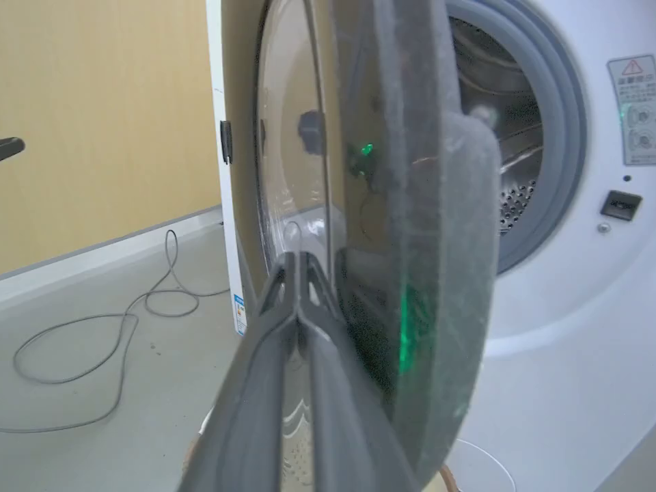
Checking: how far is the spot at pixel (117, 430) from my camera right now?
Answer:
around 54.9 cm
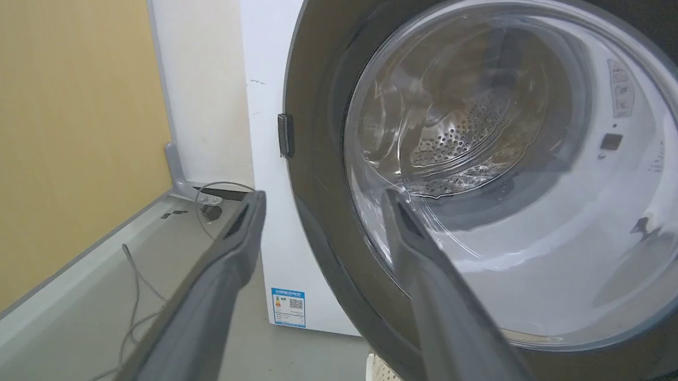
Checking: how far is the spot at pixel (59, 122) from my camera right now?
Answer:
around 65.8 cm
